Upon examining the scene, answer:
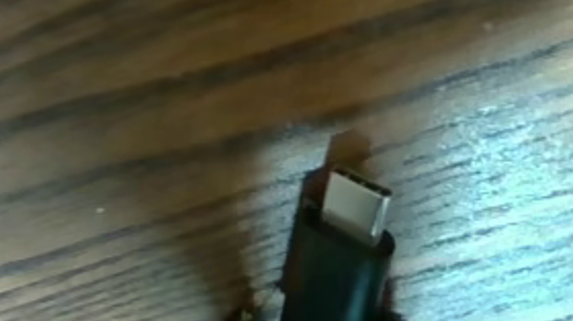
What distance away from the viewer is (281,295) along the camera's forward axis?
96 mm

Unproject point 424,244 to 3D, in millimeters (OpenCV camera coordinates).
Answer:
(19, 11, 90)

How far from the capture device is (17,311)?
0.100 meters

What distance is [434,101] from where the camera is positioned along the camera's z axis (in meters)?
0.077

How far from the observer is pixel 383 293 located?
9.5 centimetres

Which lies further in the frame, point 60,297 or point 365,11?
point 60,297

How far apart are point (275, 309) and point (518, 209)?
3.7cm

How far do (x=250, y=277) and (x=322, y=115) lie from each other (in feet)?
0.092

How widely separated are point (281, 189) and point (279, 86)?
1.5cm

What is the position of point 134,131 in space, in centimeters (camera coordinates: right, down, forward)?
(-1.8, -0.4, 8.1)

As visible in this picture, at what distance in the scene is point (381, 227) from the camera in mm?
86

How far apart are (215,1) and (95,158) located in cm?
2.6

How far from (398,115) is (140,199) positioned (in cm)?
3.4

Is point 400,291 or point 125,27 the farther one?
point 400,291

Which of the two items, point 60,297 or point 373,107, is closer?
point 373,107

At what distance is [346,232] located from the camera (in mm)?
84

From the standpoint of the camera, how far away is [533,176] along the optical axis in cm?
8.3

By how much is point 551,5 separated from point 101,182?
0.058 m

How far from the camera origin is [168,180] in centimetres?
8.5

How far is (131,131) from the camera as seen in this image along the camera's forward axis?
0.081 meters

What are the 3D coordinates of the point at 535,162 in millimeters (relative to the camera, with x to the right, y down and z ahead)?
(31, 0, 81)
